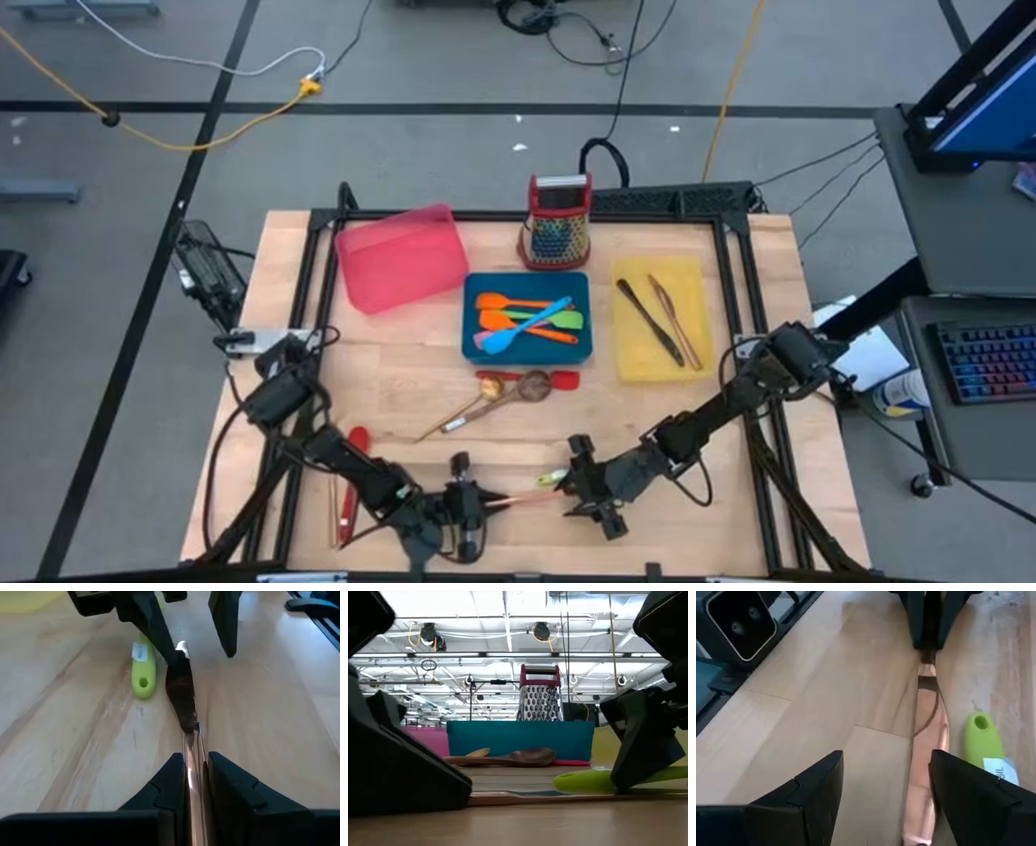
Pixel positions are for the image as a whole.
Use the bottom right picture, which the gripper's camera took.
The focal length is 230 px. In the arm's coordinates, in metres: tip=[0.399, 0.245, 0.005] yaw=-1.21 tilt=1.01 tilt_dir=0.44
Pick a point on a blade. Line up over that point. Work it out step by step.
Blade: at (925, 761)
Spot straight below the gripper: (888, 768)
Error right in the picture ≈ 0.018 m
Error up in the picture ≈ 0.003 m
Picture right, in the arm's axes = (cos(yaw), sin(yaw)) = (cos(-1.21), sin(-1.21)) = (0.353, -0.936)
Picture up, in the arm's axes = (-sin(yaw), cos(yaw)) = (0.936, 0.353)
Move = error right * picture right + error up * picture up = 0.018 * (0.353, -0.936) + 0.003 * (0.936, 0.353) = (0.009, -0.016) m
Goal = tip + move = (0.399, 0.245) + (0.009, -0.016) = (0.408, 0.229) m
Length of the move = sqrt(0.009^2 + (-0.016)^2) = 0.018 m
Lined up before moving (within 0.02 m)? 0.018 < 0.02, so yes
